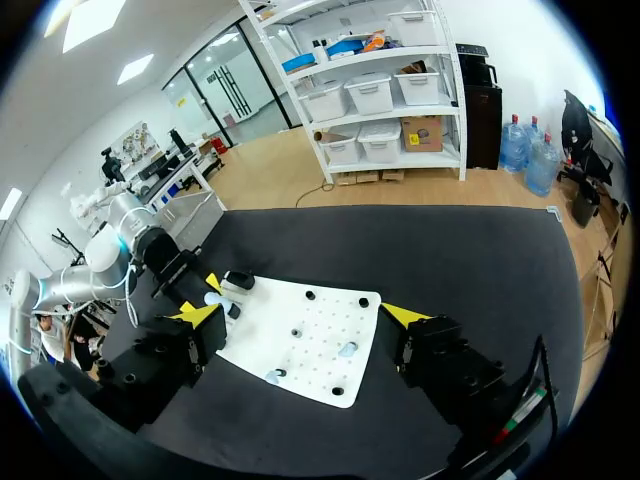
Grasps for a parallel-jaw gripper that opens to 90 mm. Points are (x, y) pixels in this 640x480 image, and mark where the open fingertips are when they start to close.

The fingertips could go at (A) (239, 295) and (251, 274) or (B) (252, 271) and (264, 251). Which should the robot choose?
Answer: A

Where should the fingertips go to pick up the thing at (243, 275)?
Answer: [[236, 300], [251, 269]]

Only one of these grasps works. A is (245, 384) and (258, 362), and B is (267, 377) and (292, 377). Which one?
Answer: B

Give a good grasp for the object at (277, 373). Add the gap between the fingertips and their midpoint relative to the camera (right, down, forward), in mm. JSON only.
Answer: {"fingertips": [[271, 387], [286, 364]], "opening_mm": 39, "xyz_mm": [-37, 184, 225]}

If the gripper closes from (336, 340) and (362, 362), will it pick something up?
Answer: Yes

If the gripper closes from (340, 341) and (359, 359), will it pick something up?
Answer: Yes

